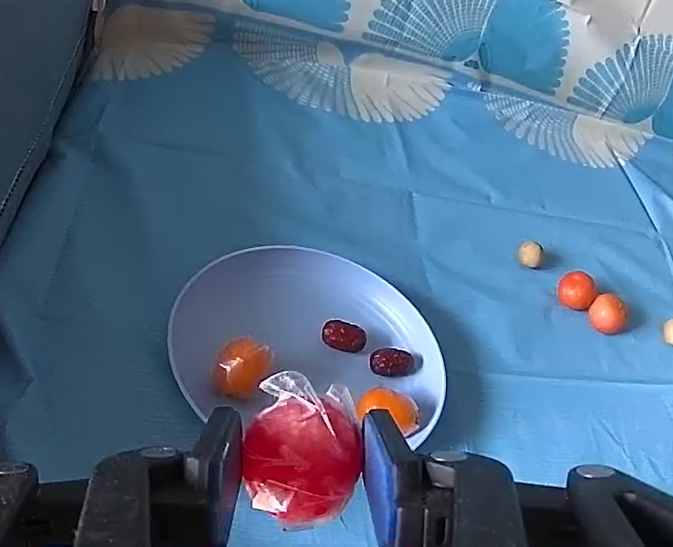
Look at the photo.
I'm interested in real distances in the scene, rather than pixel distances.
Q1. Distance from pixel 132,182 to pixel 107,14? Tell me briefly.
A1. Around 26.9 centimeters.

Q2. Estimate the distance that separates pixel 671,12 and pixel 233,65. Tell me briefly.
A2. Around 58.7 centimeters, point to point.

Q3. how far away is pixel 187,102 from pixel 417,380
Answer in a sentence.
A3. They're about 37.6 centimeters apart.

Q4. Pixel 107,14 closer than 30 centimeters to the lens?
A4. No

